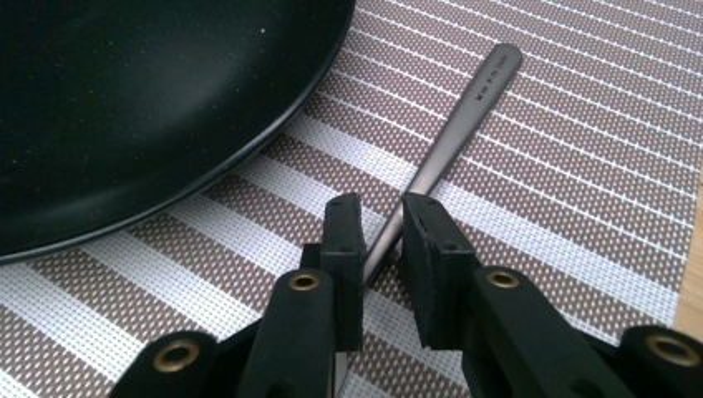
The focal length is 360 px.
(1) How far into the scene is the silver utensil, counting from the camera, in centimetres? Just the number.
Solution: 13.0
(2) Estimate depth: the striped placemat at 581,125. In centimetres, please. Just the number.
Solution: 13.6
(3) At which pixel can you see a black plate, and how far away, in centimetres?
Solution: 125,100, 12.6 cm
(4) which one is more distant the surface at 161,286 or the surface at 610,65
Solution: surface at 610,65
